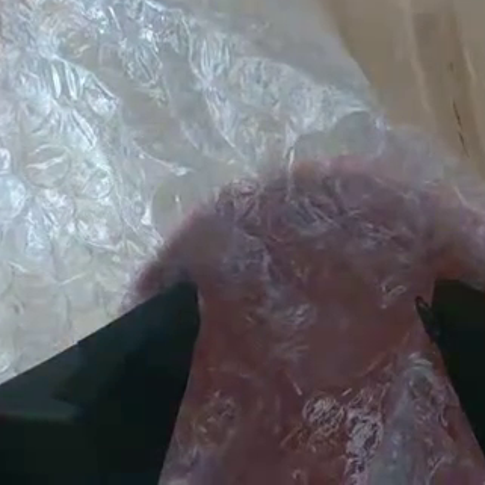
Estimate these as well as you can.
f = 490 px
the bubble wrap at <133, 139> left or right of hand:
left
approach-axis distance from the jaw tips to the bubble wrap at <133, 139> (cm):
10
